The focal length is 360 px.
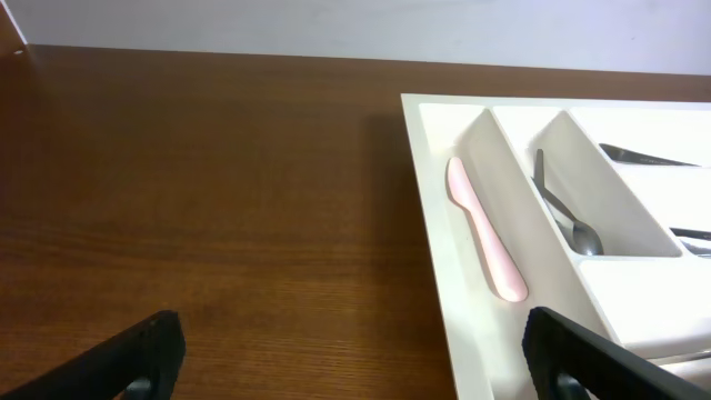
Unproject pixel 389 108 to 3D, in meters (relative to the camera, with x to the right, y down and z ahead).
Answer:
(0.042, -0.120, 0.469)

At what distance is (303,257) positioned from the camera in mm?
290

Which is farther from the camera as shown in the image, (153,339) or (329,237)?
(329,237)

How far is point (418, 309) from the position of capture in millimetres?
259

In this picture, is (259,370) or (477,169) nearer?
(259,370)

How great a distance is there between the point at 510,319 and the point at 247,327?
184mm

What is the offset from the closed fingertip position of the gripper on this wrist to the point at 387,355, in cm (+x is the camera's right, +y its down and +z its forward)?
(2.1, 6.7, 13.9)

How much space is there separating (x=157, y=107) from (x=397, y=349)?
1.369 ft

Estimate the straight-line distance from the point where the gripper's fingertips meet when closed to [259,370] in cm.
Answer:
16.0

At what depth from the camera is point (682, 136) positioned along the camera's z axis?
1.307 feet

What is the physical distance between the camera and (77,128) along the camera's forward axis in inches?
16.33

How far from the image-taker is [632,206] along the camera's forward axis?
28.7 centimetres

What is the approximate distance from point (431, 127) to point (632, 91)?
367 mm

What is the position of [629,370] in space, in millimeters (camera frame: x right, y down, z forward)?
(47, 29, 62)

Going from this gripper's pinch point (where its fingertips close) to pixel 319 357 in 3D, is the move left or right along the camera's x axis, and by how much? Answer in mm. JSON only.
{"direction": "left", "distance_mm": 23}

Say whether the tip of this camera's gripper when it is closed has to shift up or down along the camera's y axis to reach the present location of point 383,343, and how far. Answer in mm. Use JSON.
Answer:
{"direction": "down", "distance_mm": 61}

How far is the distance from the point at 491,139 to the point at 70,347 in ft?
1.26

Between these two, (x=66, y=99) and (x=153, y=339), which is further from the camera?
(x=66, y=99)

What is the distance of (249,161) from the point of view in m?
0.38

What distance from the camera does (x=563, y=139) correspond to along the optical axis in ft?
1.24

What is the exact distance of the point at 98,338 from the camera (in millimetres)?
236

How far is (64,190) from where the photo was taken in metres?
0.34

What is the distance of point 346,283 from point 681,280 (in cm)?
22.8

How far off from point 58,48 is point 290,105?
1.422 ft

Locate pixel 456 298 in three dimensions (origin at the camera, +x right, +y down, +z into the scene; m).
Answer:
(0.058, 0.057, 0.210)

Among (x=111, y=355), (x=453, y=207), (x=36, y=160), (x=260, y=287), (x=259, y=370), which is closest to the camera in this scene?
(x=111, y=355)

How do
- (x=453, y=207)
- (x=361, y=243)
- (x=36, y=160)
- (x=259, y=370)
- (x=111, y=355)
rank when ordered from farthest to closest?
(x=36, y=160)
(x=453, y=207)
(x=361, y=243)
(x=259, y=370)
(x=111, y=355)
